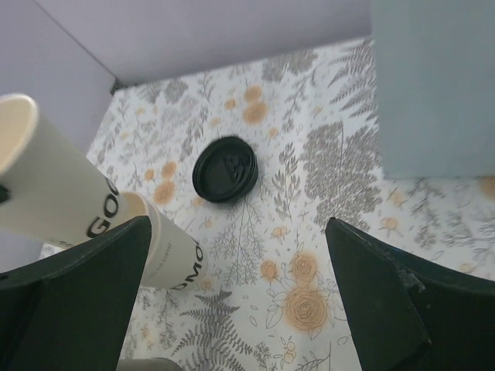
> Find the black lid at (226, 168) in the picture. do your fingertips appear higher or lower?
lower
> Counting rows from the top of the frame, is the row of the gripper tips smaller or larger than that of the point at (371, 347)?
smaller
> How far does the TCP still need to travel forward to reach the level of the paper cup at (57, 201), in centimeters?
around 3.4 cm
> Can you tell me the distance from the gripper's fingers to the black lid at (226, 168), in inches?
around 10.2 in
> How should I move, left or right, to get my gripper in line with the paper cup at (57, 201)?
left
